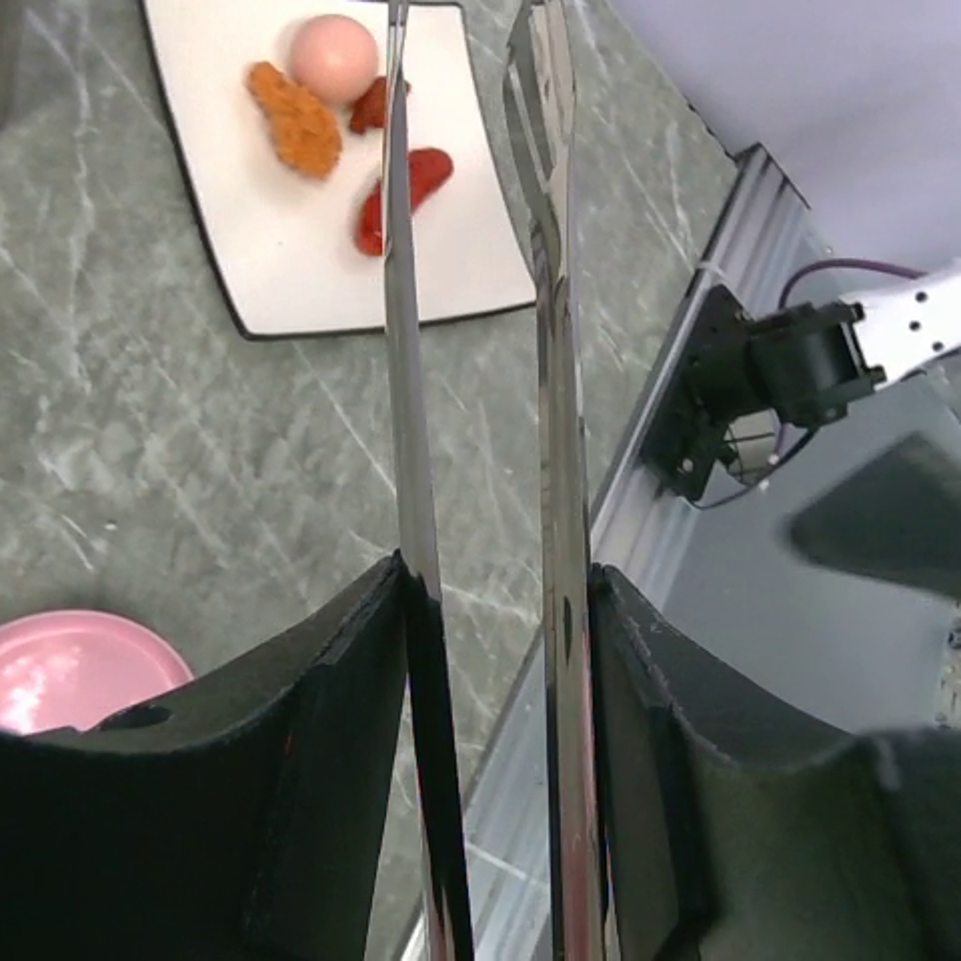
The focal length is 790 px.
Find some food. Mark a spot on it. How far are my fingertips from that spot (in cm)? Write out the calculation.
Where the fingertips would meet: at (500, 578), depth ~ 14.9 cm
Food: at (301, 121), depth ~ 43.7 cm
Forward = object depth - fingertip depth = 43.7 - 14.9 = 28.8 cm
Right of the fingertips ~ -12.4 cm
Down from the fingertips ~ -22.2 cm
Distance = sqrt(forward**2 + right**2 + down**2) = sqrt(28.8**2 + (-12.4)**2 + (-22.2)**2) = 38.4 cm
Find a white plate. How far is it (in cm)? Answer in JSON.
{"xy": [279, 229], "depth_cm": 44.4}
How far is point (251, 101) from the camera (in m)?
0.444
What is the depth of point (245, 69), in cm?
44.5
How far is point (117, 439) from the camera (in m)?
0.390
